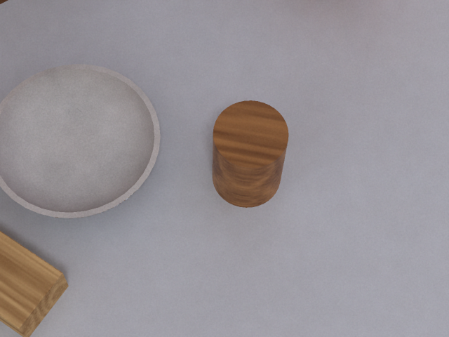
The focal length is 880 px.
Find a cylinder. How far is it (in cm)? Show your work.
Location: (248, 153)
Edge pixels: (212, 151), (284, 156)
Apparent size = sqrt((284 - 212)^2 + (156 - 151)^2) = 72 px
Physical size ≈ 3.5 cm
Distance = focal length * physical size / apparent size = 880 * 3.5 / 72 = 42.8 cm
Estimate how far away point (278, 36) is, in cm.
50.6
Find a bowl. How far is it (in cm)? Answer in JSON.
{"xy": [76, 140], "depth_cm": 47.1}
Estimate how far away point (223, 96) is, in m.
0.49
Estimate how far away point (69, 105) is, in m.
0.48
